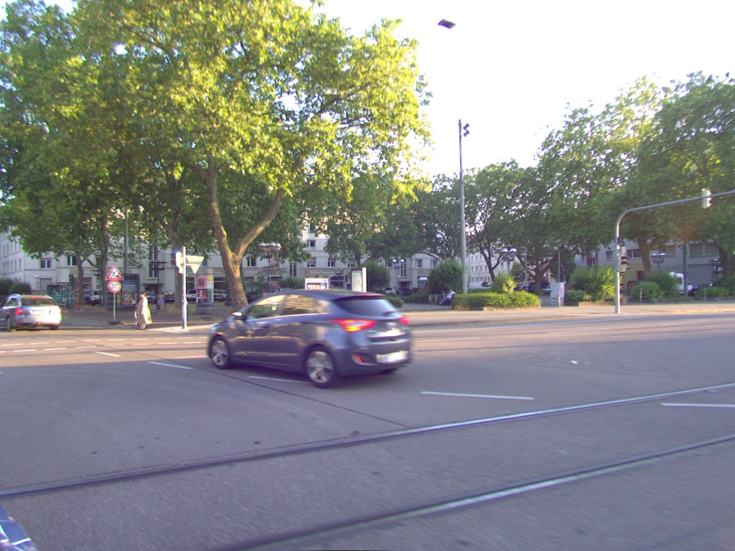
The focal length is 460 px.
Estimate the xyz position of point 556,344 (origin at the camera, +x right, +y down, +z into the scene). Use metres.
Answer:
(5.21, 1.84, 12.90)

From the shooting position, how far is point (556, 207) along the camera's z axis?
5302 cm

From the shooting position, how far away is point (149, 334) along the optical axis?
19.2 m

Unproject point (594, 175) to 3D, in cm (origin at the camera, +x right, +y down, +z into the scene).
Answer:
(2467, -1057, 5102)

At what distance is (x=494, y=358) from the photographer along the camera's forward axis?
9861mm

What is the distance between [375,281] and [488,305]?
53.5 feet

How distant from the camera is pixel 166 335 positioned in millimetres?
18174

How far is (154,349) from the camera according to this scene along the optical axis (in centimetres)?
1228

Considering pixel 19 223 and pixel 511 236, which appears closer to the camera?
pixel 19 223

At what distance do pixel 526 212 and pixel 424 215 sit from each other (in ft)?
69.1

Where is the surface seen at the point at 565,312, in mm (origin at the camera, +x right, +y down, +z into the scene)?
(12136, 2211, 28742)

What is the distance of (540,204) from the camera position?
5865 cm

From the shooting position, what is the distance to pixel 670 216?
3875cm

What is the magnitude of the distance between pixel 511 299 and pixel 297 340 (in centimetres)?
2395

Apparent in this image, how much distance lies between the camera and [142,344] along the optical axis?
14122 millimetres

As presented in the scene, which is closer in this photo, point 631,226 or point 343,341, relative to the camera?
point 343,341

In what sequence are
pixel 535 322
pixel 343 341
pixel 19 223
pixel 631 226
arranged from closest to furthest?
pixel 343 341 < pixel 535 322 < pixel 19 223 < pixel 631 226

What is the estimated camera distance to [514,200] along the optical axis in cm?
5978

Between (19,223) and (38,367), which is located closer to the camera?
(38,367)

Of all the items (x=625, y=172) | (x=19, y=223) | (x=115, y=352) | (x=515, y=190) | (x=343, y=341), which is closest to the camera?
(x=343, y=341)

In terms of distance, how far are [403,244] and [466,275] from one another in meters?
25.4

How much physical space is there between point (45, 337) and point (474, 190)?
192ft

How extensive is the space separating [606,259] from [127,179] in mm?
70977
